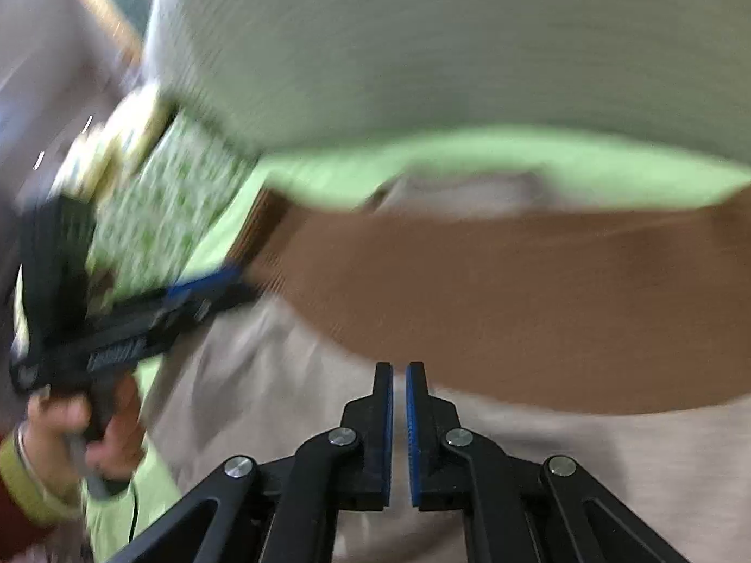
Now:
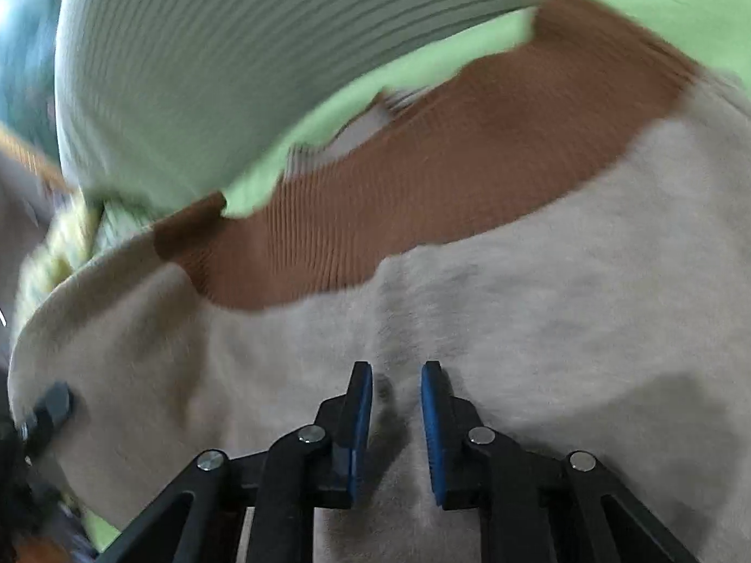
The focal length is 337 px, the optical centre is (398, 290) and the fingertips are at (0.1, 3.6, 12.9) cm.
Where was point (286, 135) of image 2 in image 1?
[403, 142]
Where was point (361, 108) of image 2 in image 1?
[502, 169]
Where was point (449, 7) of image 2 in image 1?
[637, 112]
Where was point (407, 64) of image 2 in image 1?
[574, 155]
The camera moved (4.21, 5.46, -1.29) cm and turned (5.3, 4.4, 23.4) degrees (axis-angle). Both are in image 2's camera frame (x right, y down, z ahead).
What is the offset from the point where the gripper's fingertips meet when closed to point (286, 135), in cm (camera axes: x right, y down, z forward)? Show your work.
In image 1: (403, 142)
Lens distortion: too large to triangulate
Depth by eye ≈ 25.6 cm
Right of the camera ≈ -9.6 cm
Down from the camera ≈ -13.2 cm
Offset = (right, down, depth) - fingertips = (-9.6, -13.2, 25.6) - (0.1, 3.6, 12.9) = (-9.7, -16.8, 12.7) cm
Between the fingers? no
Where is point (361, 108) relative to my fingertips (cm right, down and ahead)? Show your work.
In image 1: (502, 169)
Lens distortion: too large to triangulate
Depth by eye ≈ 20.2 cm
Right of the camera ≈ -2.5 cm
Down from the camera ≈ -12.2 cm
Offset = (right, down, depth) - fingertips = (-2.5, -12.2, 20.2) - (0.1, 3.6, 12.9) = (-2.6, -15.8, 7.3) cm
Between the fingers? no
